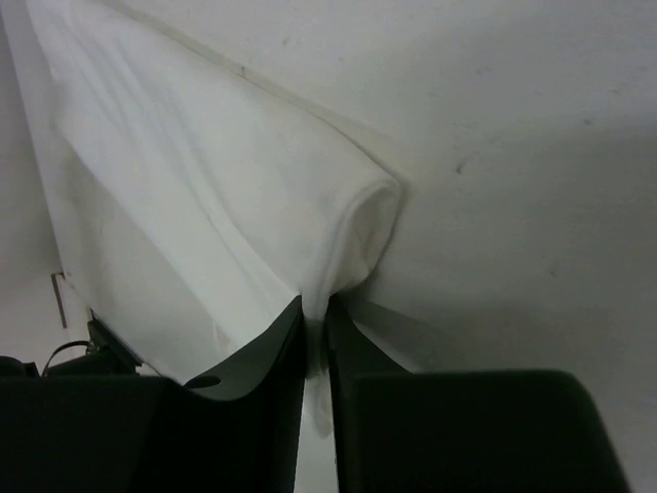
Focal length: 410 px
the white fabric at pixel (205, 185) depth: 0.192 m
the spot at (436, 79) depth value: 0.103 m
